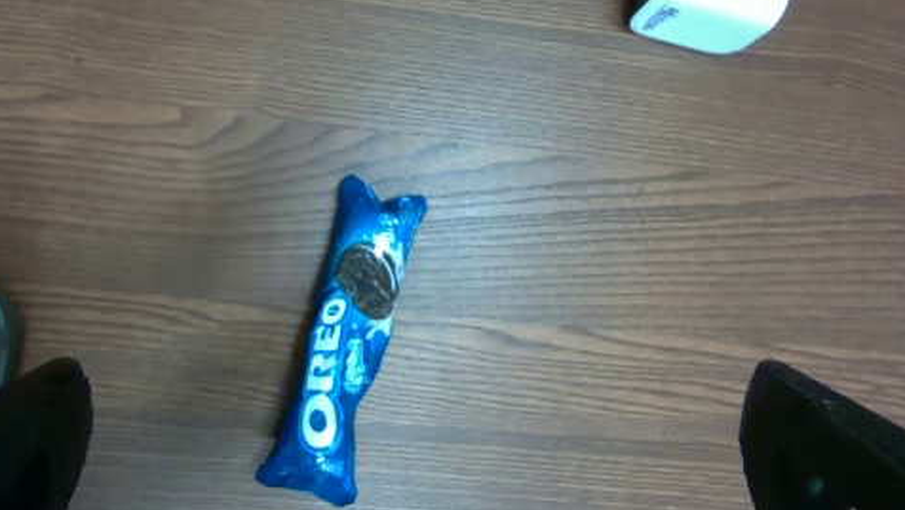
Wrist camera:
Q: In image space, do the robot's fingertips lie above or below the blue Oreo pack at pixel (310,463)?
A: above
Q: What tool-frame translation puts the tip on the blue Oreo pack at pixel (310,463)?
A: left by 0.056 m, down by 0.235 m, forward by 0.178 m
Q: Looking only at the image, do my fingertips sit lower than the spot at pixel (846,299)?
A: yes
